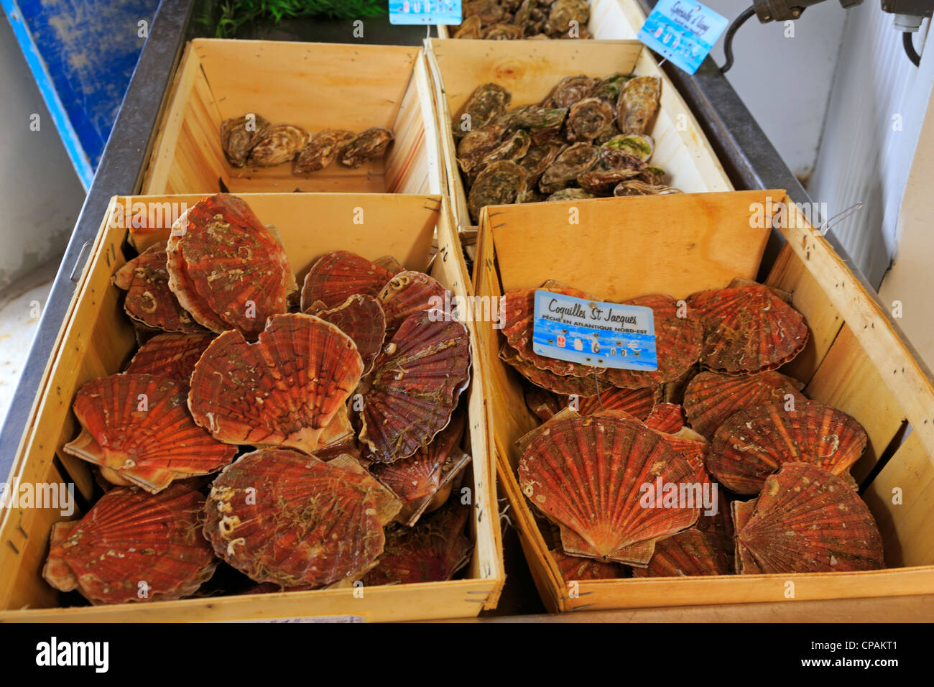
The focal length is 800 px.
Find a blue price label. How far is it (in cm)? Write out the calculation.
Location: (594, 332)
Edge pixels: (534, 319), (654, 345)
Apparent size = √((654 - 534)² + (345 - 319)²) = 123 px
Real size ≈ 9.1 cm
Distance = focal length × real size / apparent size = 800 × 9.1 / 123 = 59.2 cm
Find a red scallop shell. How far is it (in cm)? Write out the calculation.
Location: (604, 485)
Edge pixels: (529, 442), (685, 528)
Apparent size = √((685 - 529)² + (528 - 442)²) = 178 px
Real size ≈ 11.4 cm
Distance = focal length × real size / apparent size = 800 × 11.4 / 178 = 51.2 cm
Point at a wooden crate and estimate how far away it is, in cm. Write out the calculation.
Location: (544, 75)
Edge pixels: (429, 64), (703, 134)
Apparent size = √((703 - 429)² + (134 - 64)²) = 283 px
Real size ≈ 30.0 cm
Distance = focal length × real size / apparent size = 800 × 30.0 / 283 = 84.8 cm
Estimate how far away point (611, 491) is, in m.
0.509
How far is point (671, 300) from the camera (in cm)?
64.6
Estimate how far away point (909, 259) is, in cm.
67.2
